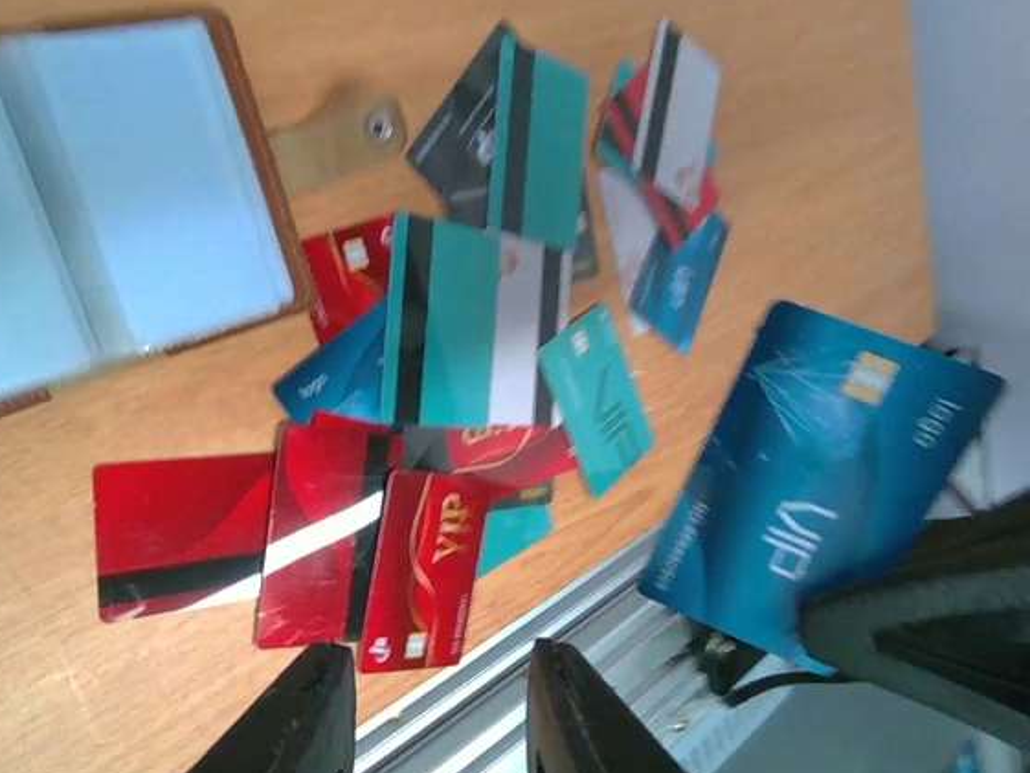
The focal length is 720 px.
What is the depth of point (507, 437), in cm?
32.7
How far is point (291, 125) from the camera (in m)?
0.262
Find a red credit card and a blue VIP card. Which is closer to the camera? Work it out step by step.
Red credit card: at (436, 513), depth: about 30.6 cm
Blue VIP card: at (843, 430), depth: about 17.0 cm
Comparison: 17.0 < 30.6
Closer to the camera: blue VIP card
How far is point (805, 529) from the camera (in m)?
0.177
